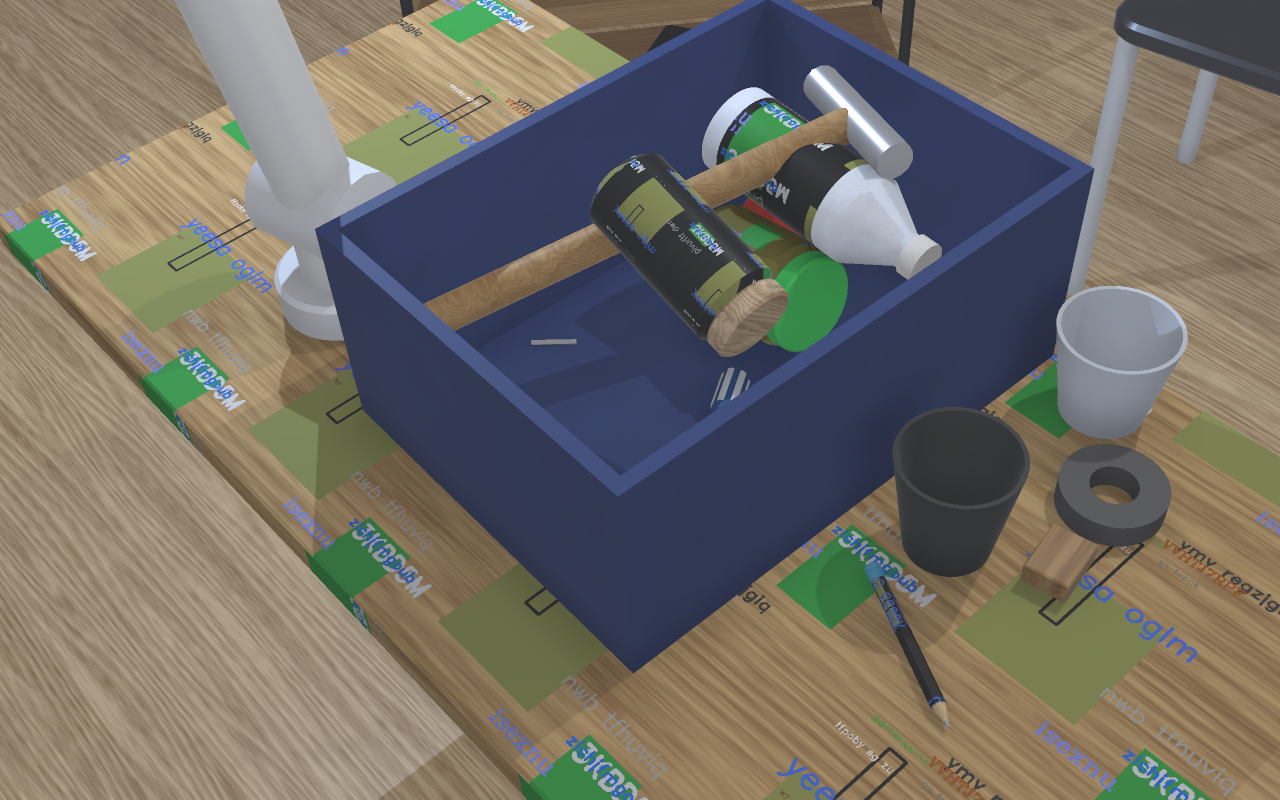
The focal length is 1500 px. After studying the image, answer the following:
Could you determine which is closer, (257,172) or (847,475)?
(847,475)

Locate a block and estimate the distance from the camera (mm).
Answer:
(1059, 562), 939 mm

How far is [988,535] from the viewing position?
3.020 ft

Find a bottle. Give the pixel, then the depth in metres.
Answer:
(821,189), 0.991 metres

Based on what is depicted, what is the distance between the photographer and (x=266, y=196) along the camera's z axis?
42.04 inches

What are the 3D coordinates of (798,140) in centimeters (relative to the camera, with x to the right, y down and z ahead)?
(10.6, -17.4, 100.8)

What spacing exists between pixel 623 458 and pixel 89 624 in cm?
109.6

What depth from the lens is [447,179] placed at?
99.5 cm

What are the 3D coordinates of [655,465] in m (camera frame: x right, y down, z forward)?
(0.008, 0.035, 0.807)

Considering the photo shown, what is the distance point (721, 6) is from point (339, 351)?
130.0 centimetres

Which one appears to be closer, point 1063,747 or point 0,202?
point 1063,747

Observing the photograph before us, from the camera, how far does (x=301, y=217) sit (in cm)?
105.4

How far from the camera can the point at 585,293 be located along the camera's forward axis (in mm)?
1148

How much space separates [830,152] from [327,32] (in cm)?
195.0

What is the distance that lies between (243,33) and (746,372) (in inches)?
15.91

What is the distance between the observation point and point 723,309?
90.9 centimetres

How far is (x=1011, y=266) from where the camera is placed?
3.146 ft

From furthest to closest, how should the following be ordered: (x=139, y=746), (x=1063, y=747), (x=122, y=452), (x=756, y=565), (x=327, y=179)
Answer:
(x=122, y=452) → (x=139, y=746) → (x=327, y=179) → (x=756, y=565) → (x=1063, y=747)

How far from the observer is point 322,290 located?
1.12m
